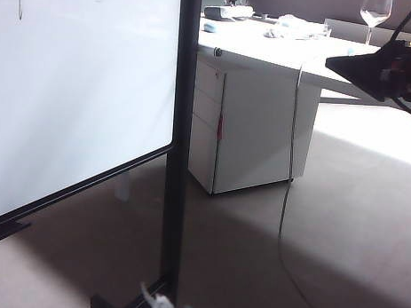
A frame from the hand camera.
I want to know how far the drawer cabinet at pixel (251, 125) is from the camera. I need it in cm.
That's 177.7 centimeters.
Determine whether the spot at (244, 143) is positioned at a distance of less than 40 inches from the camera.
no
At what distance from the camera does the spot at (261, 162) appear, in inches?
Approximately 74.8 inches.
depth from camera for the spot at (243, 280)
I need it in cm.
I'd estimate 140.4 centimeters.
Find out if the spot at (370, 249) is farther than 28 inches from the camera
yes
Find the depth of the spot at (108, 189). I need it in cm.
Its depth is about 190.5 centimeters.
